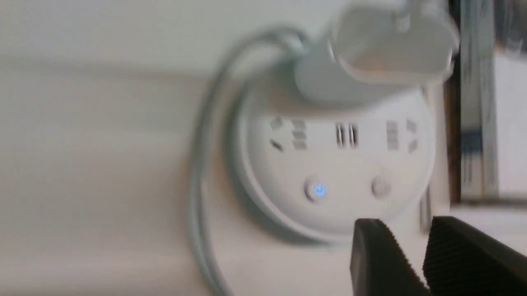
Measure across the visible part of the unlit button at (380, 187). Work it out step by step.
Actual size: about 1.4 cm
Edges: (372, 180), (387, 194)
Size in the image = sqrt((387 - 372)^2 + (194 - 180)^2) = 21 px
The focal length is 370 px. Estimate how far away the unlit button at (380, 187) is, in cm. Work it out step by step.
Distance = focal length * actual size / size in the image = 370 * 1.4 / 21 = 24.7 cm
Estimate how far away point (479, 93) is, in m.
0.290
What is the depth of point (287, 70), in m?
0.251
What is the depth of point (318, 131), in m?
0.245
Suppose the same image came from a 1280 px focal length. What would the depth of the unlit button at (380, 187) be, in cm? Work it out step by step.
Distance = focal length * actual size / size in the image = 1280 * 1.4 / 21 = 85.3 cm
